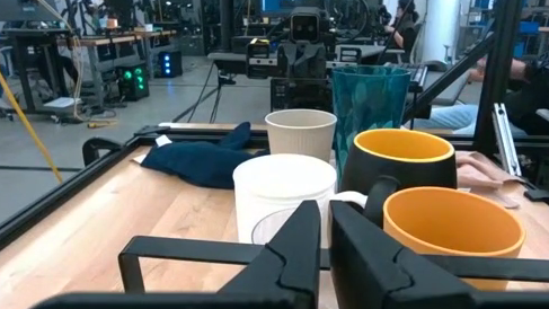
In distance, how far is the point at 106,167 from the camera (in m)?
0.680

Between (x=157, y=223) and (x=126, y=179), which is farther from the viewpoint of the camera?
(x=126, y=179)

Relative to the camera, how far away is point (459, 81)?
839mm

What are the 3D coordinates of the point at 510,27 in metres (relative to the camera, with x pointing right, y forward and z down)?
(0.437, 0.653, -0.235)

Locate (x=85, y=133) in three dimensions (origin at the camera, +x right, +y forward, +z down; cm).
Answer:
(-192.3, 378.2, -21.2)

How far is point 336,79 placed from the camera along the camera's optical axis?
42.0 centimetres

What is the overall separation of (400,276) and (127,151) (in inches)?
30.12

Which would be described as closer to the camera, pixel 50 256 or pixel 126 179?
pixel 50 256

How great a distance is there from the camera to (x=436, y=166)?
29.1cm

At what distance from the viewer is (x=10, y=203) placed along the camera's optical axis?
2.468 meters

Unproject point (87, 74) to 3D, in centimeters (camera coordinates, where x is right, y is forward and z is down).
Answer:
(-231.8, 461.1, -98.6)

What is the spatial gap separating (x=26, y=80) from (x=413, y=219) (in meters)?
4.680

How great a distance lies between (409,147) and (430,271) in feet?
1.006

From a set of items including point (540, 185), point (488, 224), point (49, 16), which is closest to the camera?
point (488, 224)

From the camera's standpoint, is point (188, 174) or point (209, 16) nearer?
point (188, 174)

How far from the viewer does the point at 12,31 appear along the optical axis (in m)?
3.736

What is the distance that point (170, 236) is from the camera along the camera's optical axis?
47.8 cm

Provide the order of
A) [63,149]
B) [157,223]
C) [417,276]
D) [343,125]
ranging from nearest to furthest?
[417,276], [343,125], [157,223], [63,149]

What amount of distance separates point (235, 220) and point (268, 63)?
256 mm

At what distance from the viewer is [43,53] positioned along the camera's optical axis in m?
4.053

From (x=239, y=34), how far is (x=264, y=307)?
1313mm

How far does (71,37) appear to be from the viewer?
410.1 cm

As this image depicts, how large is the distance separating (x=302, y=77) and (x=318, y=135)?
17.9 centimetres
